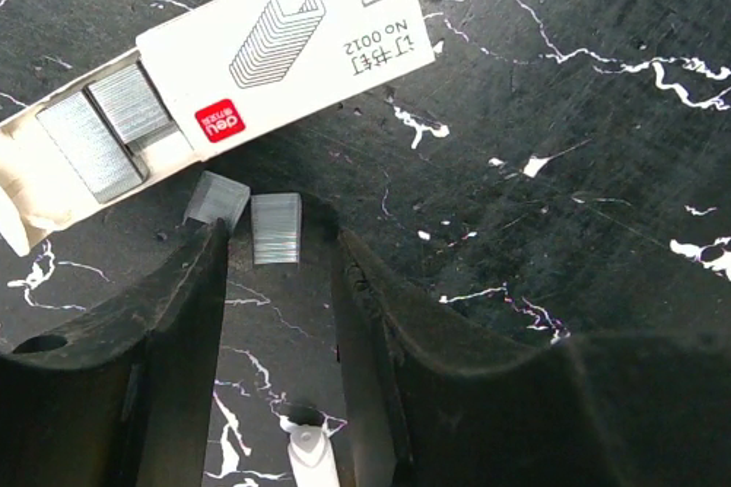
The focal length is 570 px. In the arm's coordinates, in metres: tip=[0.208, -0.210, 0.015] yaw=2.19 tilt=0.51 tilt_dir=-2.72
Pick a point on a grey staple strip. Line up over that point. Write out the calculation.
Grey staple strip: at (275, 213)
Going straight down, the gripper lands at: (275, 236)
Offset right in the picture ≈ 0.000 m
Offset up in the picture ≈ 0.006 m
Picture right, in the arm's axes = (cos(yaw), sin(yaw)) = (cos(2.19), sin(2.19)) = (-0.580, 0.814)
Picture up, in the arm's axes = (-sin(yaw), cos(yaw)) = (-0.814, -0.580)
Move = offset right × picture right + offset up × picture up = 0.000 × (-0.580, 0.814) + 0.006 × (-0.814, -0.580) = (-0.005, -0.003) m
Goal = tip + move = (0.208, -0.210) + (-0.005, -0.003) = (0.203, -0.213) m
Length of the move = √((-0.005)² + (-0.003)²) = 0.006 m
Lined up before moving (within 0.02 m)? 0.006 < 0.02, so yes
